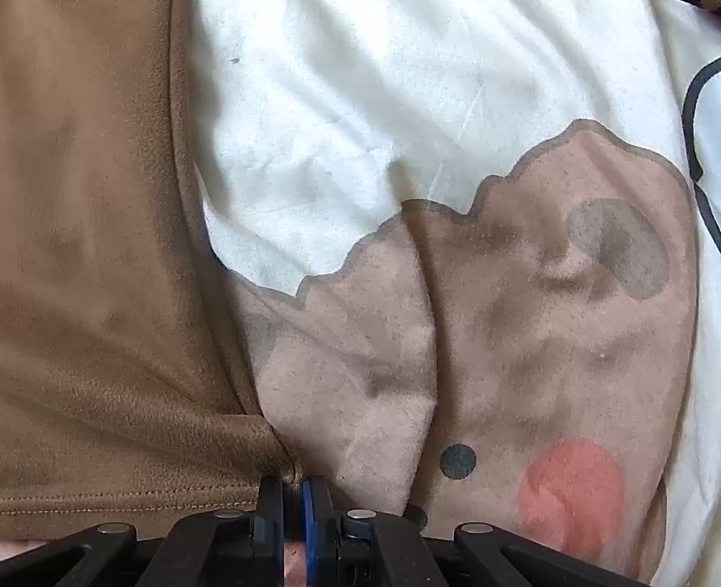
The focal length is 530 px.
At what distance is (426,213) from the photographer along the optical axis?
140mm

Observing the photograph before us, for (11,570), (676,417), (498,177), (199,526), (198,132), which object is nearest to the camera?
(11,570)

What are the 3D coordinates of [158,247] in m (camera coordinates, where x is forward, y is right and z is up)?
(0.145, -0.057, 0.014)

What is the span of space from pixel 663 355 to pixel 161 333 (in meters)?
0.14

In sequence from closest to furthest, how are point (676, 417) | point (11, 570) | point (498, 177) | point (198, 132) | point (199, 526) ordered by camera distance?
point (11, 570) < point (199, 526) < point (676, 417) < point (498, 177) < point (198, 132)

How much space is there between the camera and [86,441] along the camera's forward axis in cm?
14.5

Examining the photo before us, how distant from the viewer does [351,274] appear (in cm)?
14.7

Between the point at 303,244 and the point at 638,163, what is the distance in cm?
9.6

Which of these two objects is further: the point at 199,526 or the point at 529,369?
the point at 529,369

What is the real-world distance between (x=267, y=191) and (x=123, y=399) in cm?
7.5

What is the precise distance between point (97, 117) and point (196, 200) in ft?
0.16

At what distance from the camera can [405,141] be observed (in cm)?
14.1

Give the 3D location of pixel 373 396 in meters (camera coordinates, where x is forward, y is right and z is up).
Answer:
(0.149, 0.004, -0.029)

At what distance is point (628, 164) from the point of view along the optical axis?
0.13 m

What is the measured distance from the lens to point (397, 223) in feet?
0.46

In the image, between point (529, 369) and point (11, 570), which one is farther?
point (529, 369)

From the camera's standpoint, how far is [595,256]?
13.4 cm

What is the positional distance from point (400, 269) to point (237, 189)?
0.187 ft

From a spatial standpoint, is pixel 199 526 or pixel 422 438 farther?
pixel 422 438

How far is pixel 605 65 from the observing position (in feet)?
0.43

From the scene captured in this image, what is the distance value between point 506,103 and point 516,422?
0.292ft

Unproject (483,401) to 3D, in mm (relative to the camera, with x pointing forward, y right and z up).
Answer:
(144, 35, -29)

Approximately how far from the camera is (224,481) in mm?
139
